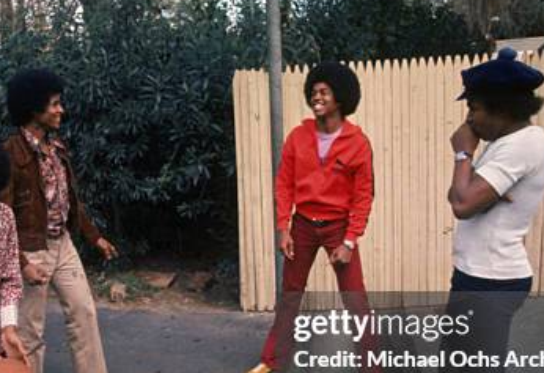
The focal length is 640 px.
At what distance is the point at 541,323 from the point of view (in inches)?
143

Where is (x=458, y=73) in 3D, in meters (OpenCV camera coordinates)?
(1.39, -0.85, 5.12)

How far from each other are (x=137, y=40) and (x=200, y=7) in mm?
693

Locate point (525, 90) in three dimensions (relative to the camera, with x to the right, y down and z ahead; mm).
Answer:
(920, -346, 2510)

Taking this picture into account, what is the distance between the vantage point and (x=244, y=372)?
3.98 m

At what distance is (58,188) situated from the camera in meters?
3.27

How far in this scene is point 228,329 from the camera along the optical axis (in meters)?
4.78

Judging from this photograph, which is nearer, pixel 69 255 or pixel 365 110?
pixel 69 255

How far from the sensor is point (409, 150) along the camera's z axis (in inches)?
203

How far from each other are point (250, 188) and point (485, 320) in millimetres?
2680

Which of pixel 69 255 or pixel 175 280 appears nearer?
pixel 69 255

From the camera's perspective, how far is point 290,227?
3.91m

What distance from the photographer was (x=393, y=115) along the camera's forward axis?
514 centimetres

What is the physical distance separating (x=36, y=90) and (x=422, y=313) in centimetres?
231

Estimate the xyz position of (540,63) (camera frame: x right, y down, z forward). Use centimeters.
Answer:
(196, -90, 510)

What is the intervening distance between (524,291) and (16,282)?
1.98m

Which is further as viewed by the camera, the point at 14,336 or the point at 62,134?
the point at 62,134

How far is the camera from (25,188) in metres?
3.04

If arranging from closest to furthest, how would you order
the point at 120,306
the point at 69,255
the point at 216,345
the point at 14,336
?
1. the point at 14,336
2. the point at 69,255
3. the point at 216,345
4. the point at 120,306

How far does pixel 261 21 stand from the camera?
5.83 meters

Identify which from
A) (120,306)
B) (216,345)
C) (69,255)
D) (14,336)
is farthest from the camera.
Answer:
(120,306)

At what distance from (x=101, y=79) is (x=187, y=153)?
39.1 inches

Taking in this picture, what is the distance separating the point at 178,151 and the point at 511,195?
363 centimetres
